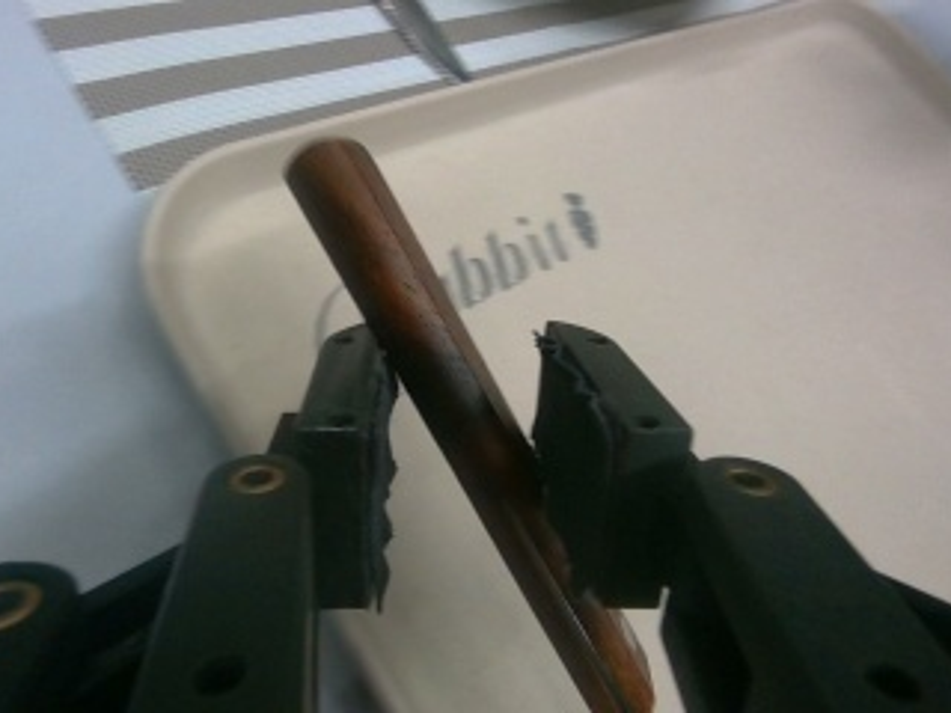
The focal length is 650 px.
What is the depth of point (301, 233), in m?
0.158
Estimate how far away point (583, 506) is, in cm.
8.3
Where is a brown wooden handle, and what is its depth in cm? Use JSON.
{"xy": [337, 182], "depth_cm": 8.9}
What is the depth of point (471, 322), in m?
0.164
